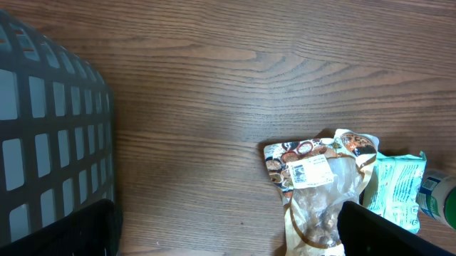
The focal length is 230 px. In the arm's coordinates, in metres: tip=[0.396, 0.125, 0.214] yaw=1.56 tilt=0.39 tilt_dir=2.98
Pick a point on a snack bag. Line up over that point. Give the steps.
Snack bag: pixel (393, 187)
Going straight down, the gripper lands at: (218, 142)
Gap right in the image: about 0.234 m
Gap up in the image: about -0.055 m
Image right, in the arm's axes = (cos(yaw), sin(yaw)) = (cos(1.56), sin(1.56)) = (0.011, 1.000)
Image up, in the arm's axes = (-sin(yaw), cos(yaw)) = (-1.000, 0.011)
Move = gap right * image right + gap up * image up = 0.234 * (0.011, 1.000) + (-0.055) * (-1.000, 0.011) = (0.058, 0.233) m
Goal = tip + move = (0.396, 0.125) + (0.058, 0.233) = (0.454, 0.358) m
Length of the move = sqrt(0.058^2 + 0.233^2) = 0.240 m
Lined up before moving (within 0.02 m)? 0.240 >= 0.02, so no
